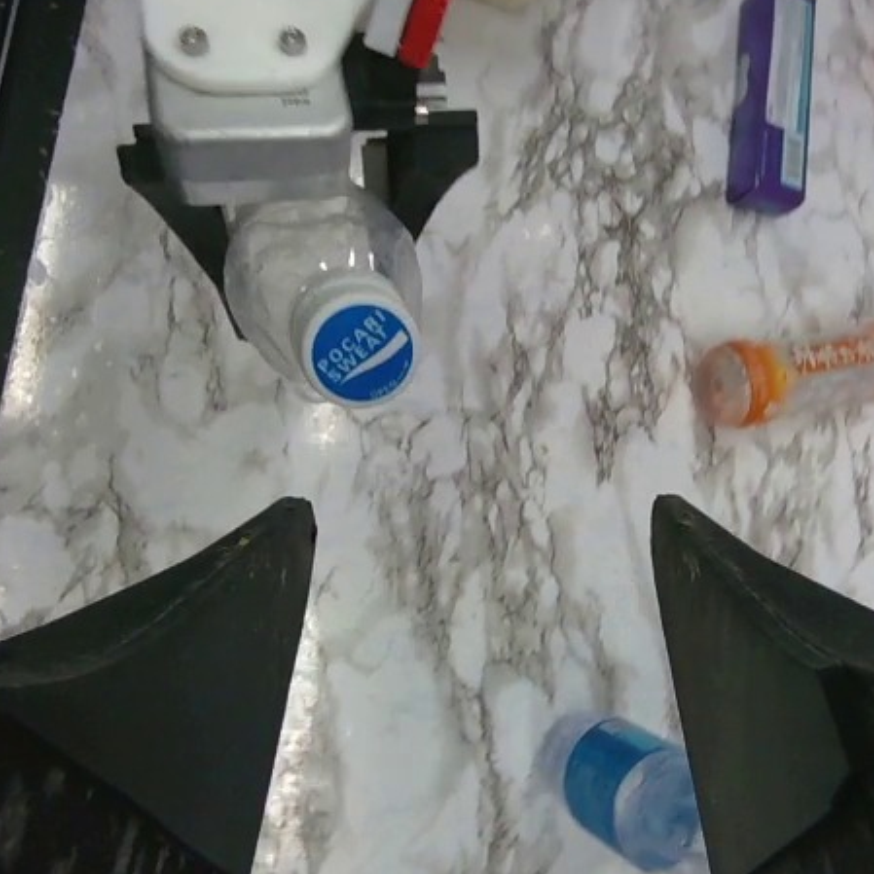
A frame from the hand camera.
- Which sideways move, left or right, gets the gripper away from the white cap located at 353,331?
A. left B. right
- B.
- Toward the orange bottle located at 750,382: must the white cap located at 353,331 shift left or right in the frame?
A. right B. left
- A.
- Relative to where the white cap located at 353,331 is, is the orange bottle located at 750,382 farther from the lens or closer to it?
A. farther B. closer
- A.
